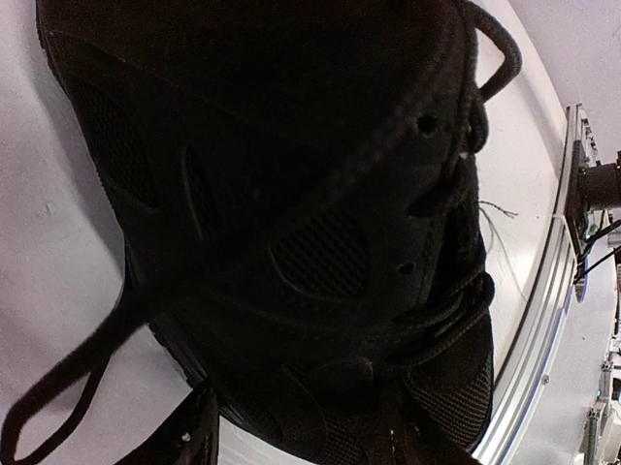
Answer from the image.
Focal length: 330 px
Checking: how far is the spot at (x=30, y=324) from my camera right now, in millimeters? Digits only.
85
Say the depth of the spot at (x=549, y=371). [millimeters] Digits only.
258
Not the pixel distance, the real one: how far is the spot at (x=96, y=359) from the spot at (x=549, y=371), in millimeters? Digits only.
387
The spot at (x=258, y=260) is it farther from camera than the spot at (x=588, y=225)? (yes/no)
no
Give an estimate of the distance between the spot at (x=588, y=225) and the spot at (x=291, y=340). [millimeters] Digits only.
465
